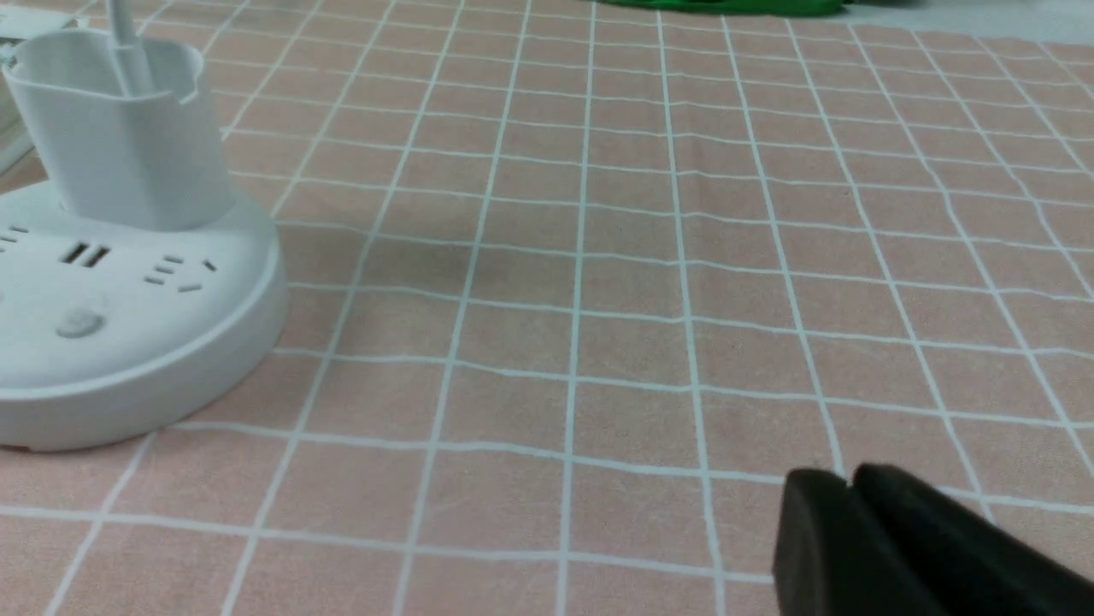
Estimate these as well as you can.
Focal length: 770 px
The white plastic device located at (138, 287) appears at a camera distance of 277 millimeters.
